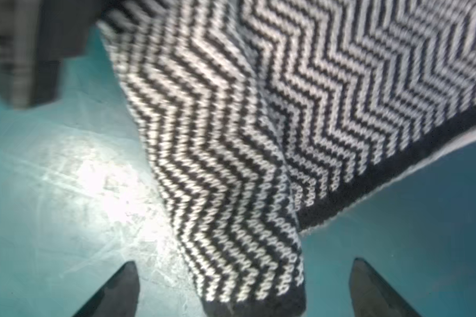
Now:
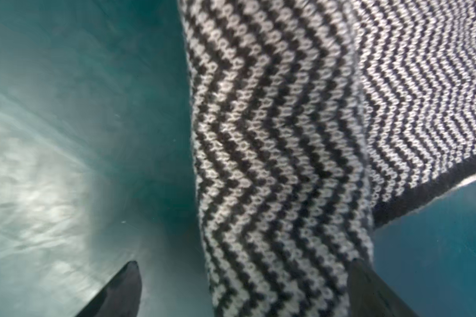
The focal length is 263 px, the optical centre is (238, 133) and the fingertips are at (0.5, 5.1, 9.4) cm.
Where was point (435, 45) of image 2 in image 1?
[377, 17]
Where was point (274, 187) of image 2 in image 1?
[208, 197]
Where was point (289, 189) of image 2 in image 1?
[221, 196]
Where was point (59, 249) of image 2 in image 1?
[111, 259]
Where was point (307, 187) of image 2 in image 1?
[235, 191]
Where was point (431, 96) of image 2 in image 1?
[384, 68]
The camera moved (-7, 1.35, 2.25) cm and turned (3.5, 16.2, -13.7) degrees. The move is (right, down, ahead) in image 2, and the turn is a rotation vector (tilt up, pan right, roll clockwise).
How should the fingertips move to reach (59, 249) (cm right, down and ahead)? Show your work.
In image 1: (111, 259)
Lens distortion: small
Without the rotation = (111, 259) rotated by (-3.5, -16.2, 13.7) degrees = (-44, 258)
Disparity in x = -44 - 59 = -103 px
Pixels from centre = -44 - 238 = -282 px
Depth = (focal length * move right - pixels from centre * move ahead) / disparity = (263 * (-7) - (-282) * 2.25) / (-103) = (-1841 - (-634.5)) / (-103) = -1206.5 / (-103) = 11.7 cm
Right of the camera ≈ -8.0 cm
Down from the camera ≈ 4.8 cm
From the fingertips = (right, down, depth) - fingertips = (-8.0, 4.8, 11.7) - (0.5, 5.1, 9.4) = (-8.5, -0.3, 2.3) cm
If I closed now, would that point be between the fingertips? no
